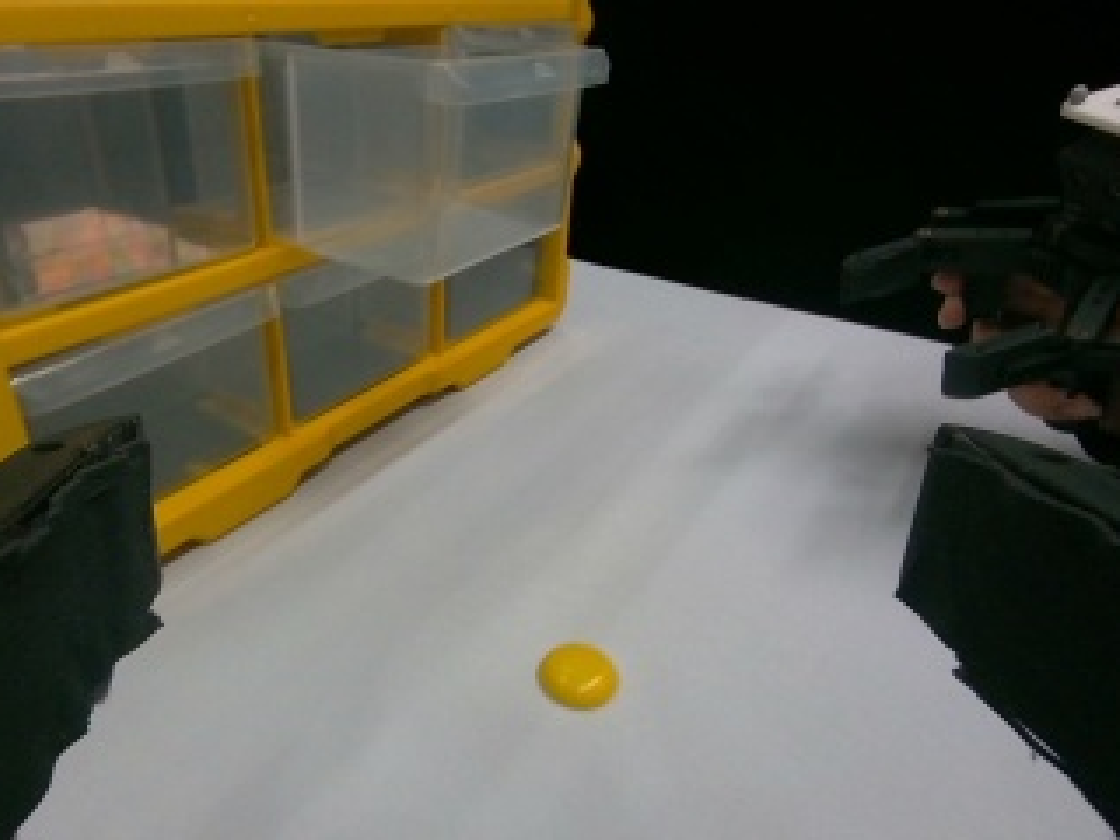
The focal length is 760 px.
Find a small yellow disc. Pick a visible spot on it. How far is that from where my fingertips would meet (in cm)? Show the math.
Where the fingertips would meet: at (523, 471), depth: about 11.4 cm
Small yellow disc: at (579, 673), depth: about 27.7 cm
Forward = object depth - fingertip depth = 27.7 - 11.4 = 16.3 cm
Right of the fingertips: about 3.4 cm
Down from the fingertips: about 8.5 cm
Distance = sqrt(forward^2 + right^2 + down^2) = sqrt(16.3^2 + 3.4^2 + 8.5^2) = 18.7 cm
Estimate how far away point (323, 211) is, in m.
0.31
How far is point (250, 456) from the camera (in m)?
0.36
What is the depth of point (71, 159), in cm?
25.2
